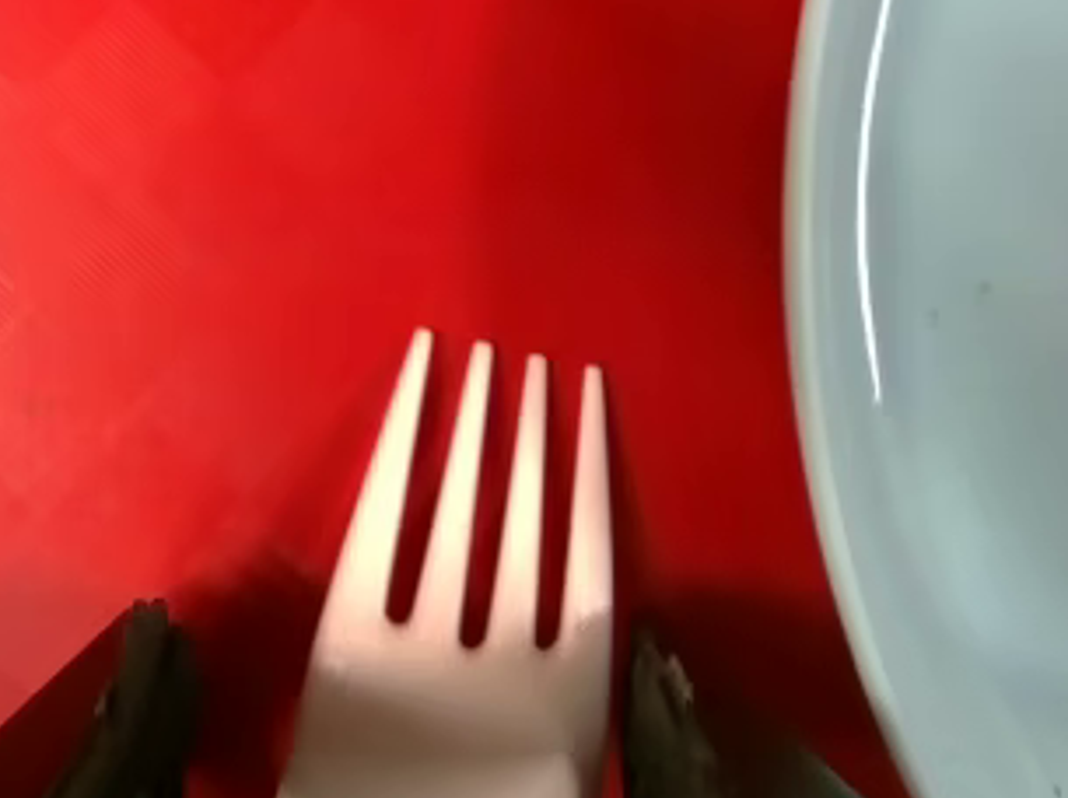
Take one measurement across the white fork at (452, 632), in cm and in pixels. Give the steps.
Actual size: about 2.4 cm
Edges: (328, 604), (608, 667)
Apparent size = sqrt((608 - 328)^2 + (667 - 604)^2) = 287 px
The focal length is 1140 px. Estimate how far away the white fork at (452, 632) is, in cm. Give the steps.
Distance from the camera = focal length * actual size / apparent size = 1140 * 2.4 / 287 = 9.5 cm
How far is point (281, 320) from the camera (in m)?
0.101
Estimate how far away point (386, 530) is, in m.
0.097
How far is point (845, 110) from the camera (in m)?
0.097
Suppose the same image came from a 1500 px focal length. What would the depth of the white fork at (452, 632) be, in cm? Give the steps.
Distance from the camera = focal length * actual size / apparent size = 1500 * 2.4 / 287 = 12.5 cm
